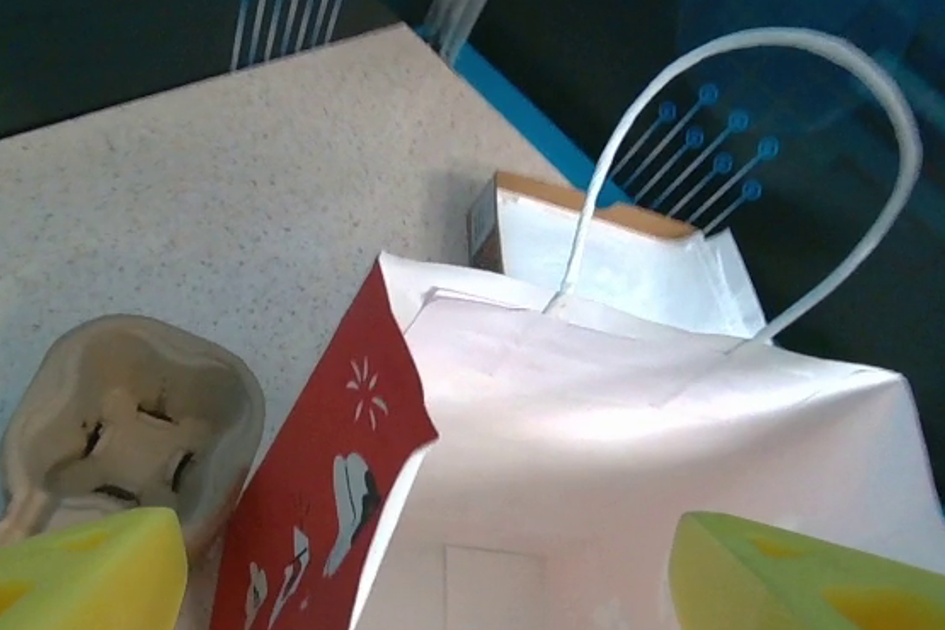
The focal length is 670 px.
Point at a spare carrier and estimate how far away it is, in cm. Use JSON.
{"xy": [128, 429], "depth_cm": 33.6}
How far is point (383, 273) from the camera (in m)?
0.185
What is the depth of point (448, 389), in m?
0.238
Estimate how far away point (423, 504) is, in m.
0.353
